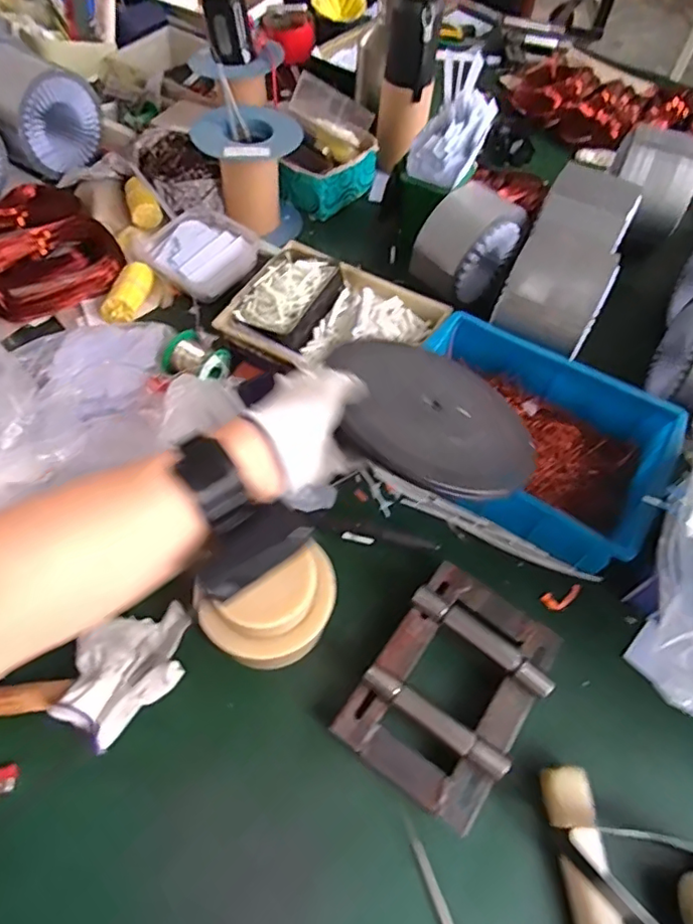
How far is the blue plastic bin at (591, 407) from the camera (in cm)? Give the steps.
Edges: (423, 345), (678, 458)
True size ~ 32.0 cm
Apparent size = sqrt((678 - 423)**2 + (458 - 345)**2) = 279 px
Focal length ~ 570 px
Distance = focal length * true size / apparent size = 570 * 32.0 / 279 = 65.4 cm
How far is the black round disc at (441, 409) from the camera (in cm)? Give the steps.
Edges: (323, 364), (534, 466)
True size ~ 19.9 cm
Apparent size = sqrt((534 - 323)**2 + (466 - 364)**2) = 234 px
Distance = focal length * true size / apparent size = 570 * 19.9 / 234 = 48.5 cm
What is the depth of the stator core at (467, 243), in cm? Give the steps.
Edges: (499, 196), (434, 294)
True size ~ 15.8 cm
Apparent size = sqrt((499 - 434)**2 + (294 - 196)**2) = 118 px
Distance = focal length * true size / apparent size = 570 * 15.8 / 118 = 76.3 cm
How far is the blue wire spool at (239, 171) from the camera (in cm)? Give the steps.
Edges: (258, 106), (258, 237)
True size ~ 19.8 cm
Apparent size = 237 - 106 = 131 px
Distance = focal length * true size / apparent size = 570 * 19.8 / 131 = 86.2 cm
